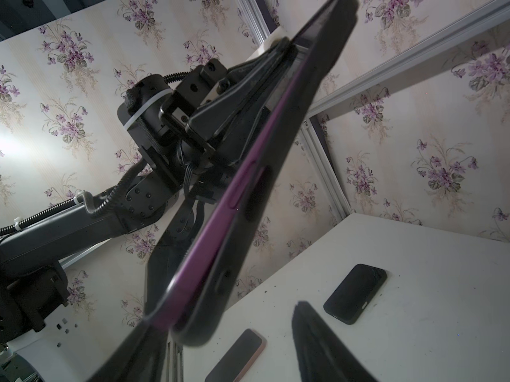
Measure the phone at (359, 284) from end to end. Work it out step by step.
Actual span ≈ 15.1 cm
Edges: (336, 318), (373, 266)
Apparent span = √((373 − 336)² + (318 − 266)²) = 64 px
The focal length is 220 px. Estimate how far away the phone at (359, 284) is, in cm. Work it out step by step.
Distance from the camera = focal length × actual span ÷ apparent span = 220 × 15.1 ÷ 64 = 51.9 cm
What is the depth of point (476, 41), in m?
0.367
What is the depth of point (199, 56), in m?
0.693
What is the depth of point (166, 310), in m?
0.067
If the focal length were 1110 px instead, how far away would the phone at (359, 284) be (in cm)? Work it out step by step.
Distance from the camera = focal length × actual span ÷ apparent span = 1110 × 15.1 ÷ 64 = 261.9 cm
